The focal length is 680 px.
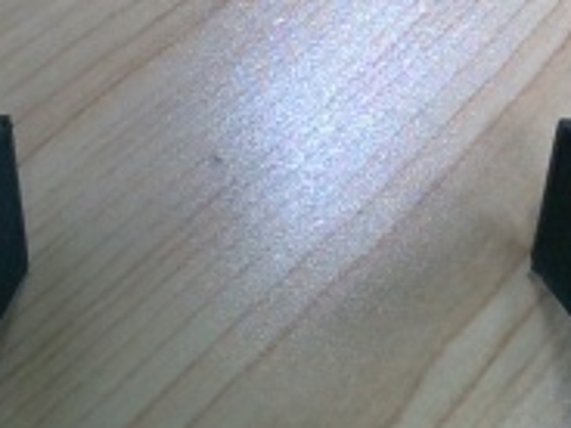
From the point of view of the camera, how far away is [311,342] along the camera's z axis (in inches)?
4.14

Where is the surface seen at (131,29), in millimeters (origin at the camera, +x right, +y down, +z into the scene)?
(-28, -34, 121)

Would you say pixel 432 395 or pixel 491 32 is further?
pixel 491 32

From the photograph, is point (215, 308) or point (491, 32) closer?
point (215, 308)

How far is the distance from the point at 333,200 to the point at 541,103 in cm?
4.3

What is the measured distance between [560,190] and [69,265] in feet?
0.242

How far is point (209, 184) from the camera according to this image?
0.368 feet

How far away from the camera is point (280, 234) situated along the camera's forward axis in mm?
111

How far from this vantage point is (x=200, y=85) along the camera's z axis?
11.8cm

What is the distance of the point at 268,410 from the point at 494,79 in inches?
2.81

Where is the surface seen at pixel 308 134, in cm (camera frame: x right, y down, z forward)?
(0.4, -1.4, 11.7)

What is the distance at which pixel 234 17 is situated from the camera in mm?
124

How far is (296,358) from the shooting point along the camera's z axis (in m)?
0.104

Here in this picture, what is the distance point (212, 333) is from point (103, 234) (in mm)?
24

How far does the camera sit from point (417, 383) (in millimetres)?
105

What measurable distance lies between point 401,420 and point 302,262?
0.028m

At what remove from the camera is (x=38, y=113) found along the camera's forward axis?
11.3cm

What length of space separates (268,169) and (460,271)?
1.40 inches

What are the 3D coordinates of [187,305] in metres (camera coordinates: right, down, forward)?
(-0.015, 0.014, 0.105)

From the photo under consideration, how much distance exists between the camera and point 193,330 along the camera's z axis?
4.09 inches
